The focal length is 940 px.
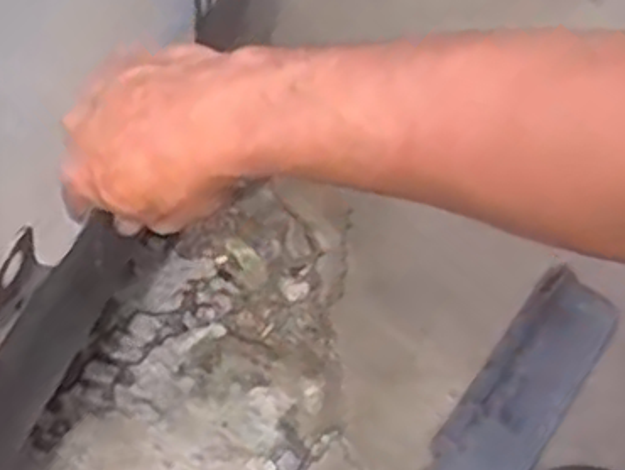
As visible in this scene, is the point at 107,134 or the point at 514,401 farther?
the point at 514,401

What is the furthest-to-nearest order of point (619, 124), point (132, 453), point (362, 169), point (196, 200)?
point (132, 453) → point (196, 200) → point (362, 169) → point (619, 124)

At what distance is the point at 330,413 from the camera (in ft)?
2.50

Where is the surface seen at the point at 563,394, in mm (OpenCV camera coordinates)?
(206, 132, 787)

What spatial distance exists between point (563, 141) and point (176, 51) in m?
0.20

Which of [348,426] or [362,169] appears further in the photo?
[348,426]

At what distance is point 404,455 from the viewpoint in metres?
0.74

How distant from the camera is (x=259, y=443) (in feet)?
2.50

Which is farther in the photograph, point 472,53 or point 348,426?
point 348,426

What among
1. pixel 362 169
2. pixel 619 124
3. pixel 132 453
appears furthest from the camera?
pixel 132 453

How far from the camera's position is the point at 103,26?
0.84 metres

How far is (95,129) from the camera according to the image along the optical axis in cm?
44.6

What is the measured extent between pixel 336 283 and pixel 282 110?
0.46 m

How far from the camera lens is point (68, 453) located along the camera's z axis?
73.4 centimetres

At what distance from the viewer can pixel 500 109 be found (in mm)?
352

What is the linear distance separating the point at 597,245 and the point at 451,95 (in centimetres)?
8.0

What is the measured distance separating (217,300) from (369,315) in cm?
13.7

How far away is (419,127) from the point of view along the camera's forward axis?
367 millimetres

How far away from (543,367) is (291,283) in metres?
0.23

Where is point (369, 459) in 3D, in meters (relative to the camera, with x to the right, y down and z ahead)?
(0.044, 0.175, 0.734)

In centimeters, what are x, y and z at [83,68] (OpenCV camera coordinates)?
(-20.6, -15.0, 84.4)

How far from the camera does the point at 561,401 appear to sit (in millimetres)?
784

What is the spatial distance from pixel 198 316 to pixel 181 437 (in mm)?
116
